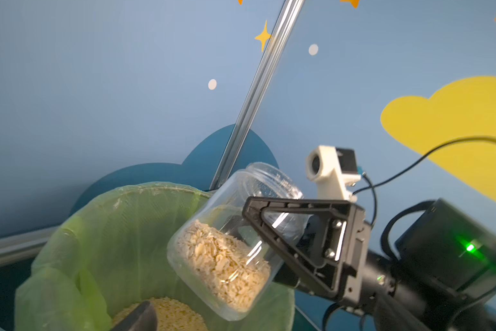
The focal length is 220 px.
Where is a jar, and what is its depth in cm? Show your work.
Location: (219, 256)
Edges: (207, 202), (278, 270)
Size in the image = sqrt((278 - 207)^2 + (270 - 202)^2) = 98 px
True size ≈ 7.5 cm
Distance from the camera = focal length * true size / size in the image = 220 * 7.5 / 98 = 16.8 cm
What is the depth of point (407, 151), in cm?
47.3
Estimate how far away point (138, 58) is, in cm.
35.7
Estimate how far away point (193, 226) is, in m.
0.164
